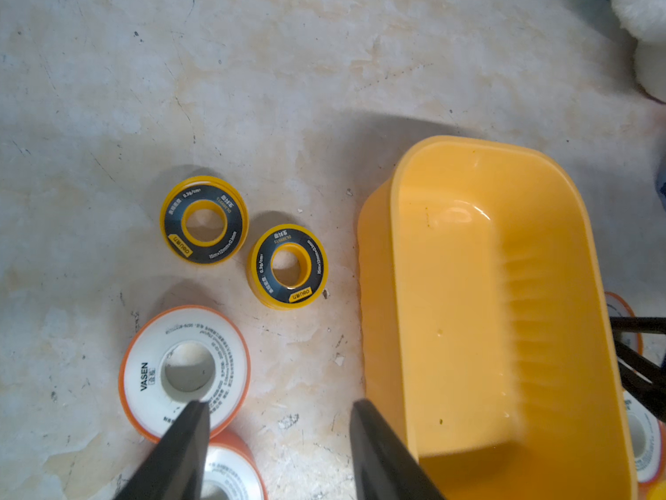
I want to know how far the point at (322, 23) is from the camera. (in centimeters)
approx. 26.3 cm
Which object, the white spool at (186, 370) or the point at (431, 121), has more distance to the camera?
the point at (431, 121)
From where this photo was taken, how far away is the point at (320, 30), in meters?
approx. 0.260 m
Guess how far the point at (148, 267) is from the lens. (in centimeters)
approx. 17.9 cm
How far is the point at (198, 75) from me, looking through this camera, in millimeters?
approx. 210 mm
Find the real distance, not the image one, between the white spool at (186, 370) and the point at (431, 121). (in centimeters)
approx. 28.4 cm
